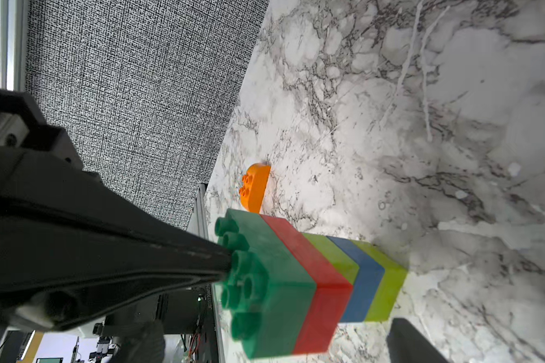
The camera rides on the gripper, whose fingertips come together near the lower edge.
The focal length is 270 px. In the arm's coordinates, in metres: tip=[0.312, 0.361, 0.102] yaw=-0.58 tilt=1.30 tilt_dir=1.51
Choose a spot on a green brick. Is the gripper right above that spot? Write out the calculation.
Green brick: pixel (273, 286)
Going straight down, the gripper lands at: (437, 345)
Error right in the image ≈ 0.005 m (measured parallel to the ground, though from here the point appears left of the landing spot)
Error up in the image ≈ 0.015 m
Image right, in the arm's axes = (cos(yaw), sin(yaw)) = (cos(-0.58), sin(-0.58)) = (0.836, -0.548)
Image up, in the arm's axes = (-sin(yaw), cos(yaw)) = (0.548, 0.836)
Move = error right × image right + error up × image up = 0.005 × (0.836, -0.548) + 0.015 × (0.548, 0.836) = (0.012, 0.010) m
Target = tip + move = (0.312, 0.361) + (0.012, 0.010) = (0.324, 0.371) m
Length of the move = √(0.012² + 0.010²) = 0.016 m
Lined up (within 0.02 m)? 0.016 < 0.02, so yes
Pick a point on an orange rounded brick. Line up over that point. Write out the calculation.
Orange rounded brick: pixel (254, 186)
Going straight down, the gripper lands at: (437, 345)
Error right in the image ≈ -0.182 m
Error up in the image ≈ 0.169 m
Image right, in the arm's axes = (cos(yaw), sin(yaw)) = (cos(-0.58), sin(-0.58)) = (0.836, -0.548)
Image up, in the arm's axes = (-sin(yaw), cos(yaw)) = (0.548, 0.836)
Move = error right × image right + error up × image up = -0.182 × (0.836, -0.548) + 0.169 × (0.548, 0.836) = (-0.060, 0.241) m
Target = tip + move = (0.312, 0.361) + (-0.060, 0.241) = (0.252, 0.602) m
Length of the move = √((-0.060)² + 0.241²) = 0.248 m
Lined up to begin with (within 0.02 m)? 0.248 ≥ 0.02, so no
